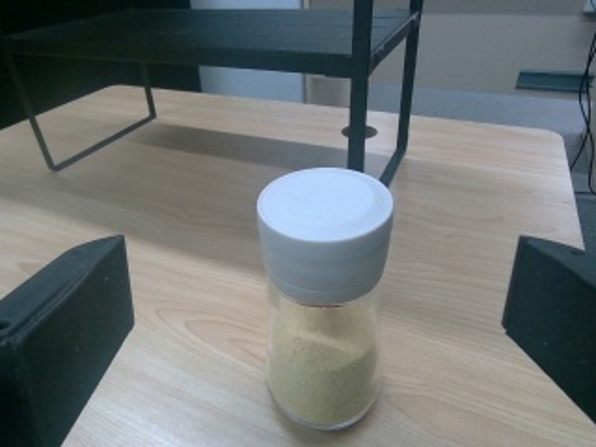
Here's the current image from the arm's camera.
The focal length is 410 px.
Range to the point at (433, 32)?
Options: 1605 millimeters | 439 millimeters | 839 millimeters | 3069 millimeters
1605 millimeters
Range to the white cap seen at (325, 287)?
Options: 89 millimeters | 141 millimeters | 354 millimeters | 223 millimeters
223 millimeters
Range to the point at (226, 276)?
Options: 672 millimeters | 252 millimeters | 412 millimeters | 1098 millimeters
412 millimeters
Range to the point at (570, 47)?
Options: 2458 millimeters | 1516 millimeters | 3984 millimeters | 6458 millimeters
1516 millimeters
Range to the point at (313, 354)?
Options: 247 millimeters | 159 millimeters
247 millimeters
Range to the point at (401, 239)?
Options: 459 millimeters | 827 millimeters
459 millimeters
